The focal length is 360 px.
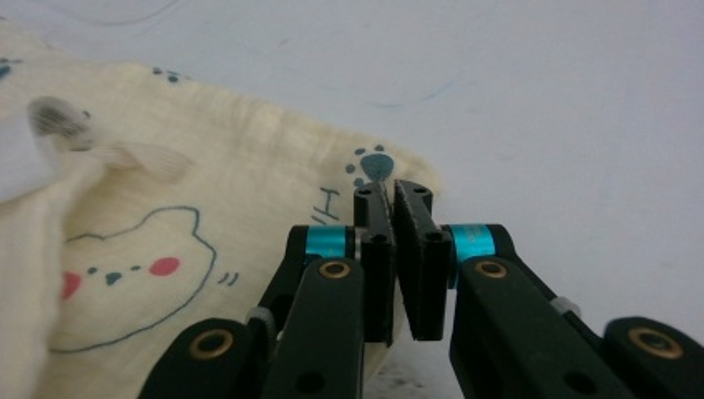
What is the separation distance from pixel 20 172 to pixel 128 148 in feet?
0.084

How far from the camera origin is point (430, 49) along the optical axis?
0.167 meters

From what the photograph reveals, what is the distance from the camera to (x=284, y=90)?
5.92 inches

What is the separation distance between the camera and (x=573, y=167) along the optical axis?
5.56 inches

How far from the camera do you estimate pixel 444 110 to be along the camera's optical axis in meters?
0.150

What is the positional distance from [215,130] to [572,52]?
0.166 m

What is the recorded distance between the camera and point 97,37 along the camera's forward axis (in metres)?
0.159

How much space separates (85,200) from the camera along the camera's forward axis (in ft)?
0.332

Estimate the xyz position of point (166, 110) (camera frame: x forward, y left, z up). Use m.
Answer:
(0.124, 0.064, 0.030)

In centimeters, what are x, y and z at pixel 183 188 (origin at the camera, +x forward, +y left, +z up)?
(10.8, 5.1, 0.3)

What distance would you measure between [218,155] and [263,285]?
47mm

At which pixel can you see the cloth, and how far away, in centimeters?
(208, 167), 11.4 centimeters

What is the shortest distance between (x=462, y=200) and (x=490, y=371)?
0.079 m

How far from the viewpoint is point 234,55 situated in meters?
0.158

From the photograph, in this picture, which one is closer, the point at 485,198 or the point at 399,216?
the point at 399,216

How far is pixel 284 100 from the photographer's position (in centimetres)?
14.8
